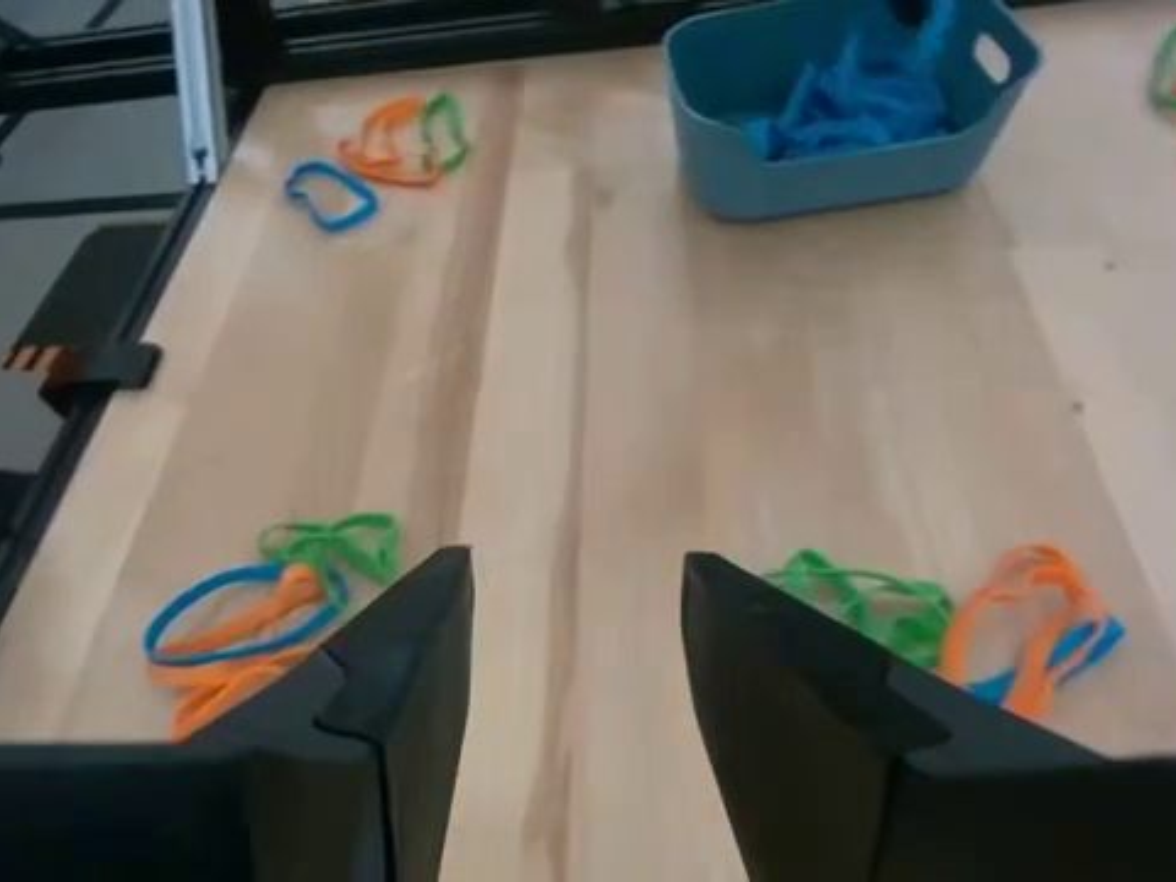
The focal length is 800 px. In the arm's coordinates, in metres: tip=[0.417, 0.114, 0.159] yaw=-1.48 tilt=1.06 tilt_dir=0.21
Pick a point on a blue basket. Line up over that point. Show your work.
Blue basket: at (736, 50)
Spot straight below the gripper: (652, 850)
Offset right in the picture ≈ 0.086 m
Offset up in the picture ≈ 0.360 m
Picture right, in the arm's axes = (cos(yaw), sin(yaw)) = (cos(-1.48), sin(-1.48)) = (0.091, -0.996)
Picture up, in the arm's axes = (-sin(yaw), cos(yaw)) = (0.996, 0.091)
Move = offset right × picture right + offset up × picture up = 0.086 × (0.091, -0.996) + 0.360 × (0.996, 0.091) = (0.366, -0.053) m
New position = tip + move = (0.417, 0.114) + (0.366, -0.053) = (0.783, 0.061) m
Distance to move = √(0.366² + (-0.053)²) = 0.370 m
Lined up already (within 0.02 m)? 0.370 ≥ 0.02, so no
